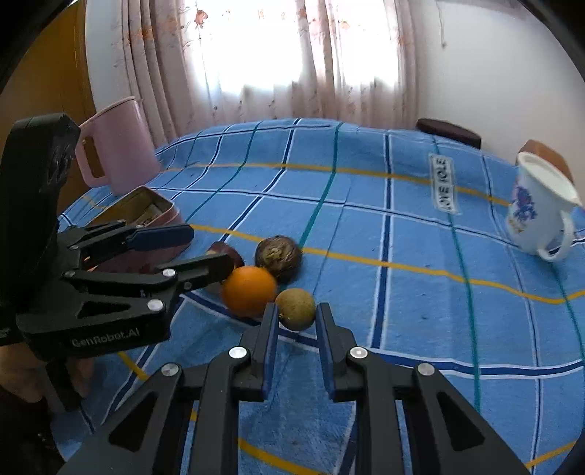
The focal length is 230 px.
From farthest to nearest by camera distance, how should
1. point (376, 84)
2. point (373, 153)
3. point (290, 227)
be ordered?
1. point (376, 84)
2. point (373, 153)
3. point (290, 227)

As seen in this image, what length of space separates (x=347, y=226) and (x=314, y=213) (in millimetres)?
41

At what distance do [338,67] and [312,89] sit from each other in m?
0.31

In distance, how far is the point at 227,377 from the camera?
64 millimetres

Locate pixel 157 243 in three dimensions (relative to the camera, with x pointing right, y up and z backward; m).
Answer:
(-0.110, 0.006, -0.156)

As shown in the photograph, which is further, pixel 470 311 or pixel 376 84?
pixel 376 84

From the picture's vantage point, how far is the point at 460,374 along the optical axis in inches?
3.81

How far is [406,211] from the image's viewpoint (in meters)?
0.23

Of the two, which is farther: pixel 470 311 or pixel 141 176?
pixel 141 176

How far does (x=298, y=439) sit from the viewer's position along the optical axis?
0.09 meters

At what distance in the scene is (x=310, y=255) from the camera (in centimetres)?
19.3

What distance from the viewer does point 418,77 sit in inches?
58.52

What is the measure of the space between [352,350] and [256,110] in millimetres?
1309

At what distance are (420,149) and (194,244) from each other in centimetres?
31.3

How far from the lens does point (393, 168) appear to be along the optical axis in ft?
0.88

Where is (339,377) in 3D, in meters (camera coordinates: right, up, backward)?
(0.016, -0.044, -0.069)

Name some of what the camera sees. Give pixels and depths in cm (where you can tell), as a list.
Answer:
- blue cloth [402,256]: 17.8 cm
- small brown fruit [295,309]: 12.2 cm
- orange [249,291]: 13.8 cm
- mug [541,212]
- dark fruit [279,258]: 16.7 cm

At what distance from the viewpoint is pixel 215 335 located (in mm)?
146
